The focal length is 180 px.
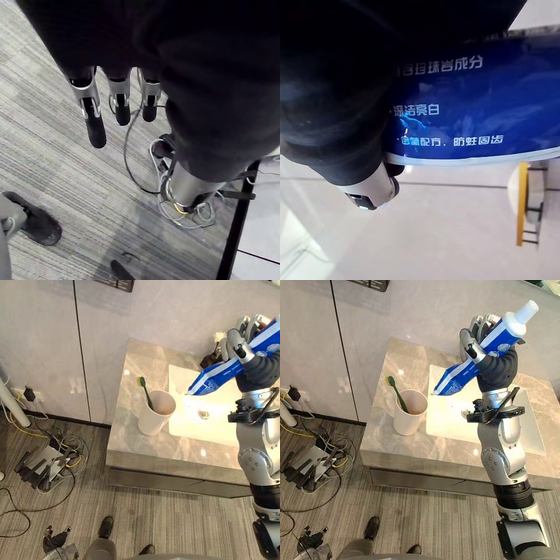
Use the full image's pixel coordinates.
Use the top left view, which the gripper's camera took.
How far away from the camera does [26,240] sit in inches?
17.61

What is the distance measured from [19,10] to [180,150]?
0.795 meters

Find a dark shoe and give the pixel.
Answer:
(31, 219)

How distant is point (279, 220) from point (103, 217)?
2.057ft

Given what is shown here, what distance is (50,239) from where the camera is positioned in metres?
0.450

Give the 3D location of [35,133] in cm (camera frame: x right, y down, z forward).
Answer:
(-31.8, -1.9, 52.2)

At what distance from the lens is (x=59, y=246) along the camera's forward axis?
1.547 feet

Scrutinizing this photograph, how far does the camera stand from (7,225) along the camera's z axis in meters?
0.236

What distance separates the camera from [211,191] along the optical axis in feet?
0.305

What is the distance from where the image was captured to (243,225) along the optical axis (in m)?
0.704

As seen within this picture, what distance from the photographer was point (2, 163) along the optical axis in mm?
472

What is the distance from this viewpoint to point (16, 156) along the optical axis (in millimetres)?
489

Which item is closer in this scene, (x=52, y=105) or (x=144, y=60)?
(x=144, y=60)

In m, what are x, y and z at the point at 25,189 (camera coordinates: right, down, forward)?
(-0.321, 0.140, 0.479)

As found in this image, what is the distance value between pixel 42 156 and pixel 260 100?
1.878ft

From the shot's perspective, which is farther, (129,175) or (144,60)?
(129,175)

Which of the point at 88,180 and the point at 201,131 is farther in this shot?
the point at 88,180

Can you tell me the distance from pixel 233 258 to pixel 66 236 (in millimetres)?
629
